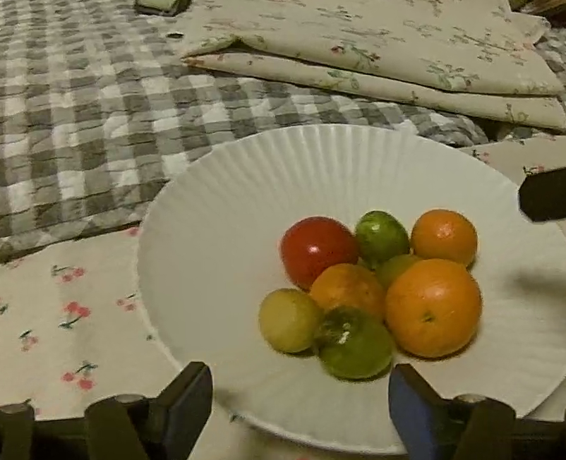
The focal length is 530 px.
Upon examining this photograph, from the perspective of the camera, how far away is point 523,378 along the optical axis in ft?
0.612

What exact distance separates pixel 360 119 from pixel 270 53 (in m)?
0.075

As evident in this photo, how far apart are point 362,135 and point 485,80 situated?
13.2 centimetres

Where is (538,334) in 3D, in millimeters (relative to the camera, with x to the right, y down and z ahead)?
(112, 45, 208)

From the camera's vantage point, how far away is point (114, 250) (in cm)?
27.6

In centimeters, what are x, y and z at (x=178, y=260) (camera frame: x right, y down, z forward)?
(-4.7, 1.4, 23.4)

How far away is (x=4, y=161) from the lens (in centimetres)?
27.1

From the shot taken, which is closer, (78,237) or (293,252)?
(293,252)

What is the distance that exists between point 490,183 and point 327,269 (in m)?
0.120

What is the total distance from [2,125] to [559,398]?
33.8 cm

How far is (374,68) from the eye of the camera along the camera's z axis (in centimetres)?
35.1

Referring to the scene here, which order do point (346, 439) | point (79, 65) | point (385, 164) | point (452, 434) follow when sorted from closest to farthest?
1. point (452, 434)
2. point (346, 439)
3. point (385, 164)
4. point (79, 65)

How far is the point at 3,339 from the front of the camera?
227 mm

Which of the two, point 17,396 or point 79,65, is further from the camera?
point 79,65

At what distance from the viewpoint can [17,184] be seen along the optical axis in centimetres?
27.0

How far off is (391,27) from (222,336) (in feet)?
1.114

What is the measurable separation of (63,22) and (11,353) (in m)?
0.356

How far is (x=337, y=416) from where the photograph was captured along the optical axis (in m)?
0.179

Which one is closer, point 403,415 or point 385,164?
point 403,415

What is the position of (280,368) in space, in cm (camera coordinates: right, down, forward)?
(-0.1, 5.5, 20.4)

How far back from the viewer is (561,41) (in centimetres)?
47.5

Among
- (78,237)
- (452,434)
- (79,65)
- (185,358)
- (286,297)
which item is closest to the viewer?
(452,434)

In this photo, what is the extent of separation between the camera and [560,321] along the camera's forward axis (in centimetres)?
20.8
